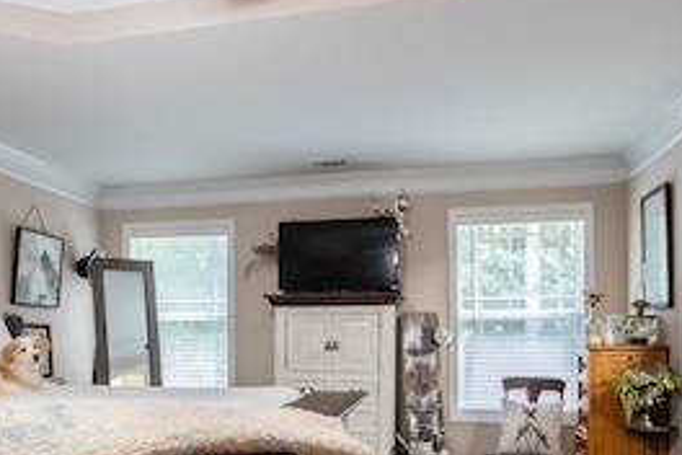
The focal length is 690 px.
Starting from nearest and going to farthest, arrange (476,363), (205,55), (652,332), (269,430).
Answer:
(269,430), (205,55), (652,332), (476,363)

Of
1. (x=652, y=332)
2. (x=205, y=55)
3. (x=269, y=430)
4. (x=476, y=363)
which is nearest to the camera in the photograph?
(x=269, y=430)

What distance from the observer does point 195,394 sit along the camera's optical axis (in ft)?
7.79

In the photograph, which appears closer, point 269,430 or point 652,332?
point 269,430

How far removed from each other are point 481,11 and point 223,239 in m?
3.40

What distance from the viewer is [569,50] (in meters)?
3.47

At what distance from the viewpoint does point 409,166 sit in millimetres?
5617

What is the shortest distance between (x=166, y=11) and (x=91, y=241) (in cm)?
326

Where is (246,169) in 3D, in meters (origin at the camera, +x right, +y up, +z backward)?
(-0.76, 0.43, -5.38)

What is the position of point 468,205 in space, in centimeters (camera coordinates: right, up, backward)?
(91, 13, -567)

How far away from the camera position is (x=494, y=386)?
5.51m

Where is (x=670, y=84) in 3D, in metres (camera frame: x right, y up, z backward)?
(1.57, 0.67, -4.01)

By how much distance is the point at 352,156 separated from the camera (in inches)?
204

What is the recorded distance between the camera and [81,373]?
536 cm

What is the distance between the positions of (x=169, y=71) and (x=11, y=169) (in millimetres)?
1860

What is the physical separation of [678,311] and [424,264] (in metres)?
1.84

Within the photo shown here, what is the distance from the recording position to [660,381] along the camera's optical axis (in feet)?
13.6

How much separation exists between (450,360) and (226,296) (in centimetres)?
188

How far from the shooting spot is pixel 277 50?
3.18 metres

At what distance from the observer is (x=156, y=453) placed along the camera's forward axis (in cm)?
122

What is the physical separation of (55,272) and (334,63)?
2.78 metres

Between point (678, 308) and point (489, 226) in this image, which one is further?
point (489, 226)
